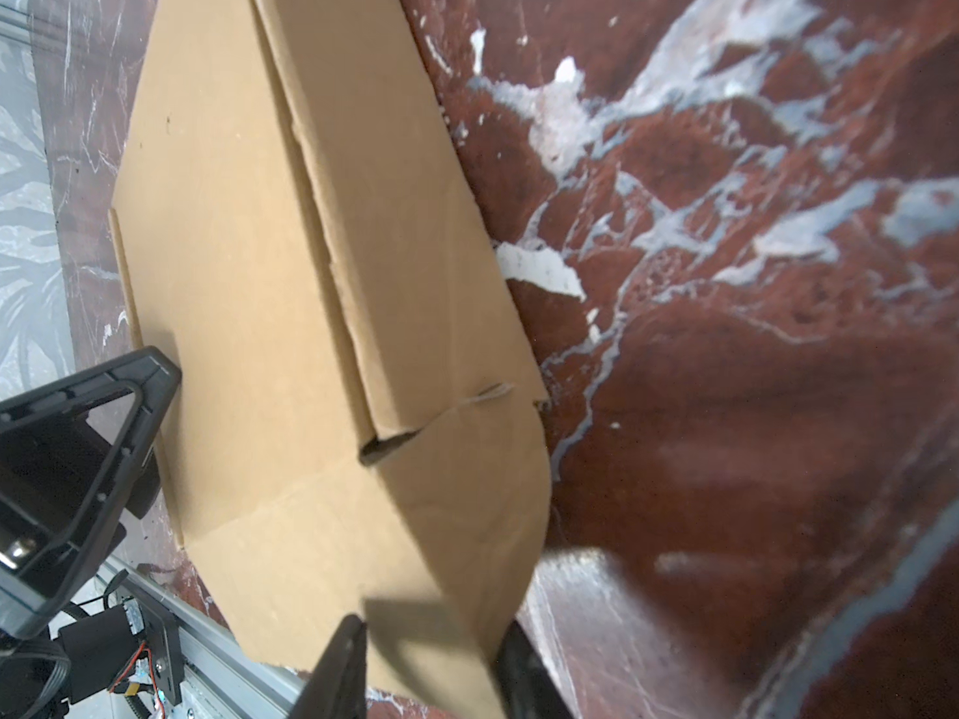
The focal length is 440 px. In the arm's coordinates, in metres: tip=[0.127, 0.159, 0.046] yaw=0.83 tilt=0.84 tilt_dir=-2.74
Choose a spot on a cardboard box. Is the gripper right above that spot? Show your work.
Cardboard box: at (358, 477)
Spot straight below the gripper: (426, 634)
Gap right in the image ≈ -0.003 m
Gap up in the image ≈ 0.036 m
Image right, in the arm's axes = (cos(yaw), sin(yaw)) = (cos(0.83), sin(0.83)) = (0.675, 0.738)
Image up, in the arm's axes = (-sin(yaw), cos(yaw)) = (-0.738, 0.675)
Move = gap right × image right + gap up × image up = -0.003 × (0.675, 0.738) + 0.036 × (-0.738, 0.675) = (-0.029, 0.022) m
Target = tip + move = (0.127, 0.159) + (-0.029, 0.022) = (0.098, 0.181) m
Distance to move = √((-0.029)² + 0.022²) = 0.036 m
Lined up (within 0.02 m)? 0.036 ≥ 0.02, so no
